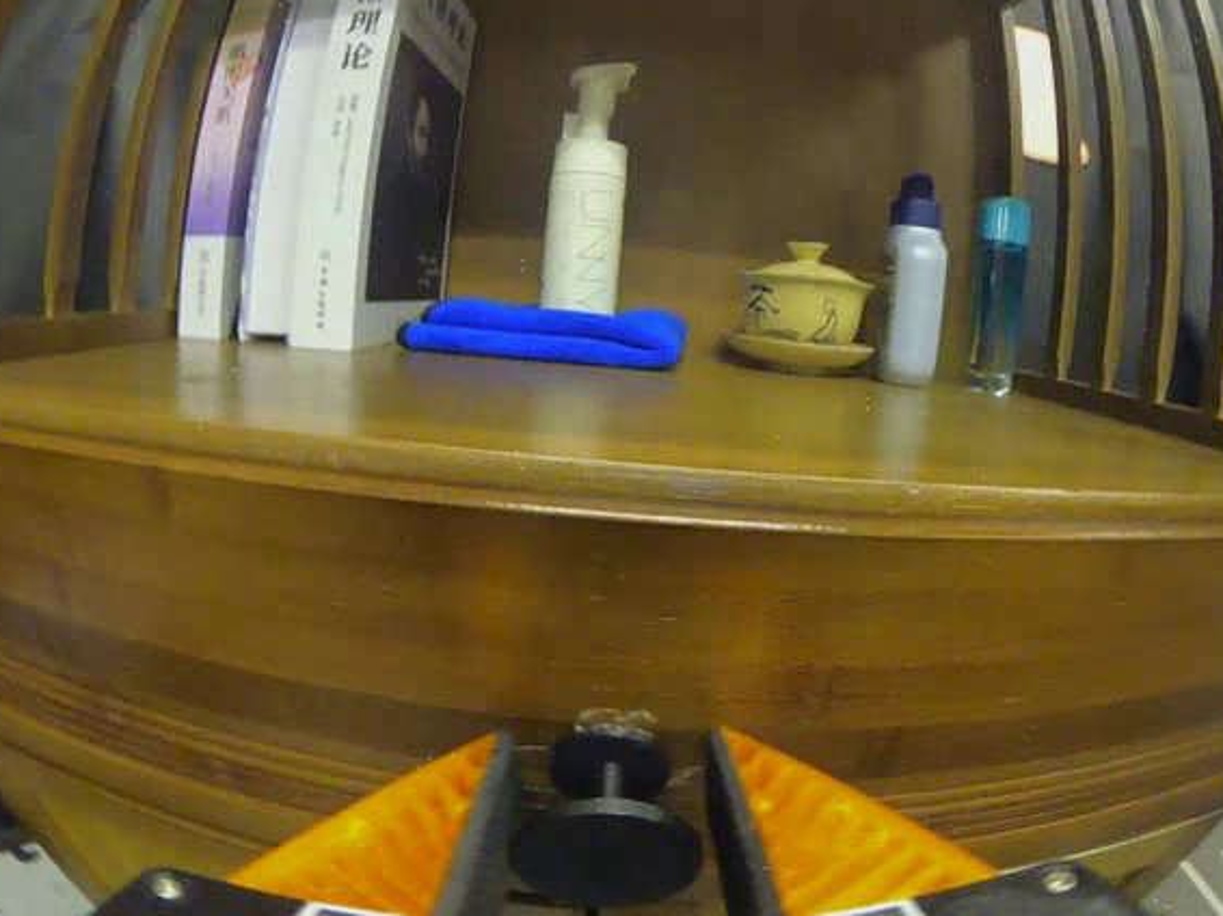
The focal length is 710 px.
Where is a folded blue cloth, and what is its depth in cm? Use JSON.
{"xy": [547, 333], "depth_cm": 34.6}
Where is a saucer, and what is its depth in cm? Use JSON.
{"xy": [802, 355], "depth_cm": 37.4}
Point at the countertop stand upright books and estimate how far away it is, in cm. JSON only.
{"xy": [331, 156], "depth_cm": 29.7}
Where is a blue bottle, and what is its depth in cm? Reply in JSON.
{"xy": [997, 292], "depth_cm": 38.8}
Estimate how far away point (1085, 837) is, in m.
0.15
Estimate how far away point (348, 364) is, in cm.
27.4
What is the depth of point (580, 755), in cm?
14.2
